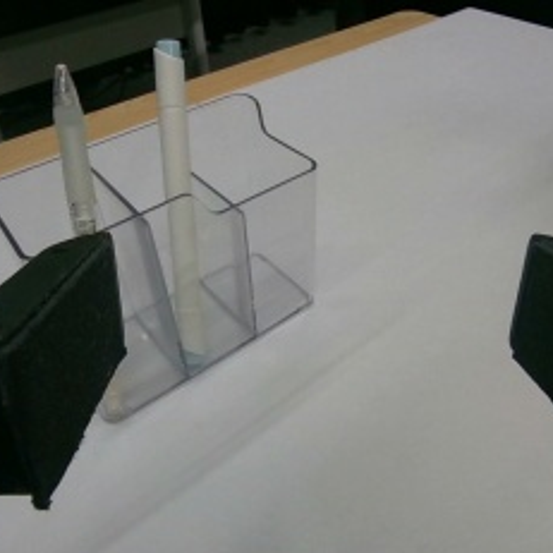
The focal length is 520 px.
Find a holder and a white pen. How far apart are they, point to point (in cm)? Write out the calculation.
Holder: at (250, 199), depth ≈ 21.4 cm
White pen: at (168, 65), depth ≈ 22.1 cm
Gap across the image ≈ 6.9 cm
Depth gap = 22.1 − 21.4 = 0.7 cm
Distance = √(gap across the image² + depth gap²) = √(6.9² + 0.7²) = 6.9 cm
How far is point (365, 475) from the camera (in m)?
0.215
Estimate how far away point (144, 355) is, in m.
0.226
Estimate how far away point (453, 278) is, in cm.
29.8
